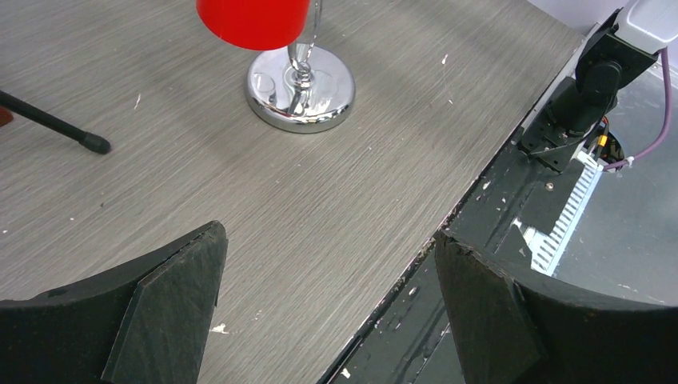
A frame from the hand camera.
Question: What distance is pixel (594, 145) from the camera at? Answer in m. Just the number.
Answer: 0.516

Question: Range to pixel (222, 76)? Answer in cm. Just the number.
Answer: 46.2

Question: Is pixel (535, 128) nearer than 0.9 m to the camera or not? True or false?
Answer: True.

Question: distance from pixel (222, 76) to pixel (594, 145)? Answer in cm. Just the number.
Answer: 55.1

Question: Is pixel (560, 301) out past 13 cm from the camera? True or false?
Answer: False.

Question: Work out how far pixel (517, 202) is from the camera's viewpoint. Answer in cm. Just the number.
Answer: 44.3

